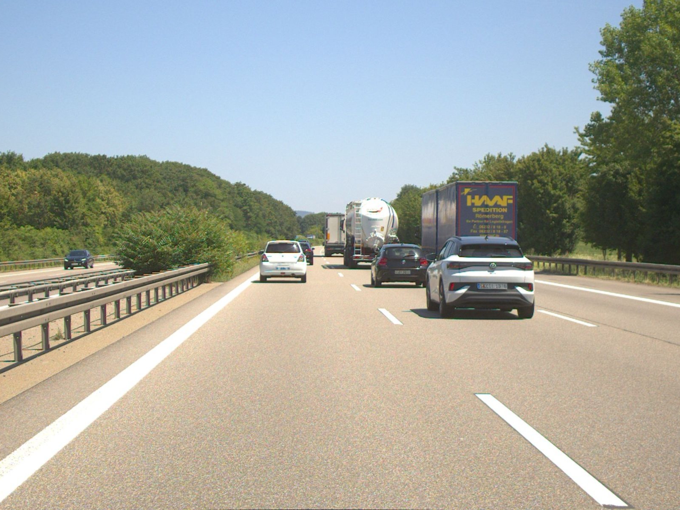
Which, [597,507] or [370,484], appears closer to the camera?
[597,507]

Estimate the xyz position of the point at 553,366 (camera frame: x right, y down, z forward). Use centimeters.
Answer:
(259, 135, 1768)

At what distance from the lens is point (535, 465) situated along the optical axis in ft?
32.3

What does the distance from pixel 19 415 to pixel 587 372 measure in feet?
23.7

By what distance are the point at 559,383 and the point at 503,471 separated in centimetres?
618

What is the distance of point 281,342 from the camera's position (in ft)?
69.9

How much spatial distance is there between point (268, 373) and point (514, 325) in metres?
10.5

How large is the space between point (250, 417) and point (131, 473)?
301 cm

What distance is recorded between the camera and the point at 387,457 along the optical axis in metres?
10.2

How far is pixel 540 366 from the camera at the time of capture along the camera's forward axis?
58.5 ft

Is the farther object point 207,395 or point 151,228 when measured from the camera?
point 151,228

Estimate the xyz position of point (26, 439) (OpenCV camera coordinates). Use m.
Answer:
(-2.36, 1.38, 10.92)

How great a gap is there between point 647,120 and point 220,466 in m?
64.3

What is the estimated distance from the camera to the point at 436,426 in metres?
12.1

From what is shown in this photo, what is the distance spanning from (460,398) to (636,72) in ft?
190

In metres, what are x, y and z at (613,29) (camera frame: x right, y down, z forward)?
(13.33, -10.92, 71.32)

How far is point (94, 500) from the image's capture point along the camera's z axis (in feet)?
27.7

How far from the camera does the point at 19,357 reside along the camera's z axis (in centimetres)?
1897

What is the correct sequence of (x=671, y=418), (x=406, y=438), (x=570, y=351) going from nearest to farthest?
1. (x=406, y=438)
2. (x=671, y=418)
3. (x=570, y=351)

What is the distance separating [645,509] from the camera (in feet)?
27.2

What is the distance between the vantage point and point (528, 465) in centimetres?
985

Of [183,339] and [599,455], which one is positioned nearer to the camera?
[599,455]

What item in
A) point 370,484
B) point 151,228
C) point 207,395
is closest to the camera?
point 370,484
